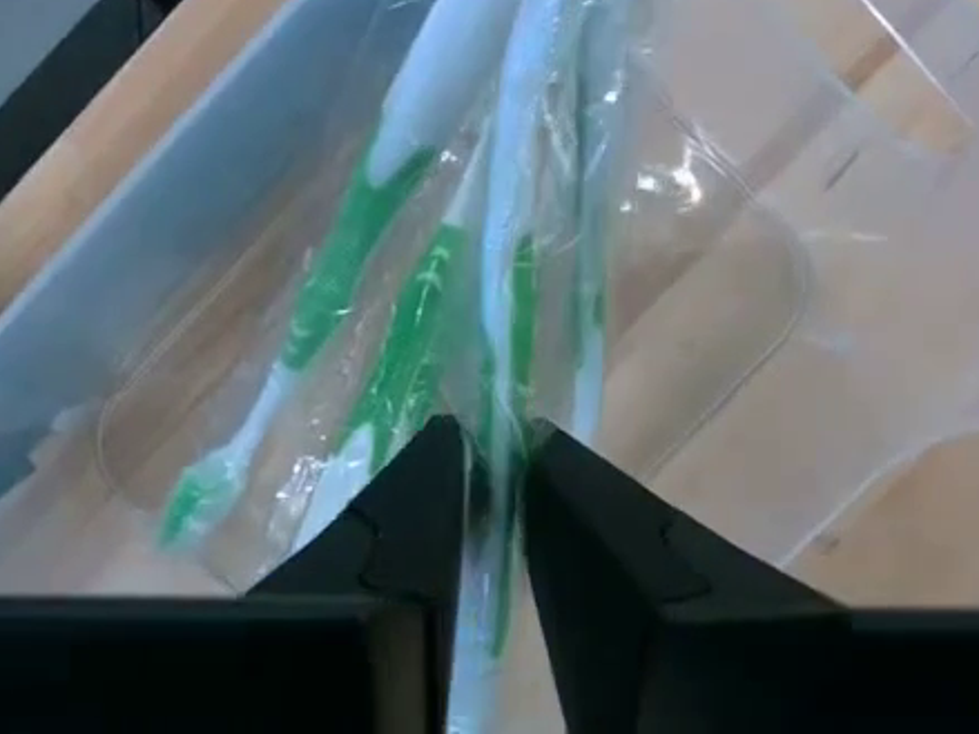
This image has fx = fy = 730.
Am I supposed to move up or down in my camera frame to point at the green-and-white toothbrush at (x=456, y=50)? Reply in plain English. Looks like up.
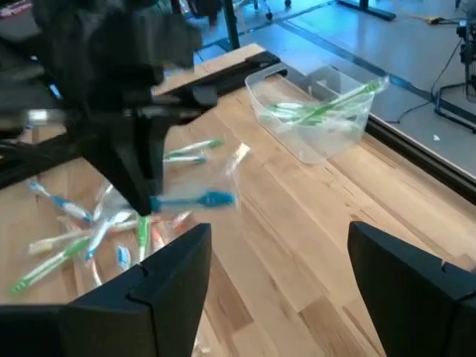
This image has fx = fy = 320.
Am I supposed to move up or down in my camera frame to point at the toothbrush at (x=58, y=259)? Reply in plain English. Looks like down.
